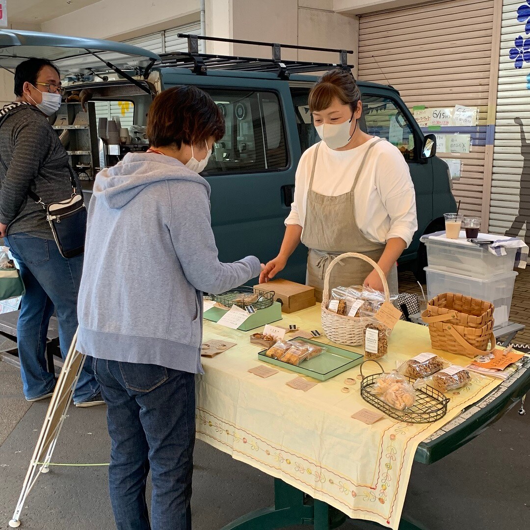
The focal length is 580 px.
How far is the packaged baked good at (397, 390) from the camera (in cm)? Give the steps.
Endpoints: (379, 375), (413, 405)
Actual span ≈ 13.5 cm
Span in pixels = √((413 - 379)² + (405 - 375)²) = 45 px
Depth = focal length × actual span / span in pixels = 580 × 13.5 / 45 = 174.0 cm
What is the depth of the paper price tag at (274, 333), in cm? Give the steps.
Endpoints: (263, 328), (284, 335)
Actual span ≈ 8.7 cm
Span in pixels = √((284 - 263)² + (335 - 328)²) = 22 px
Depth = focal length × actual span / span in pixels = 580 × 8.7 / 22 = 229.4 cm
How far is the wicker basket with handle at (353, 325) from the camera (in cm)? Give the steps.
Endpoints: (354, 252), (354, 346)
Actual span ≈ 35.3 cm
Span in pixels = 346 - 252 = 94 px
Depth = focal length × actual span / span in pixels = 580 × 35.3 / 94 = 217.8 cm
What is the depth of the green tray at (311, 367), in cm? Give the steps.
Endpoints: (258, 353), (362, 361)
Actual span ≈ 36.4 cm
Span in pixels = √((362 - 258)² + (361 - 353)²) = 104 px
Depth = focal length × actual span / span in pixels = 580 × 36.4 / 104 = 203.0 cm
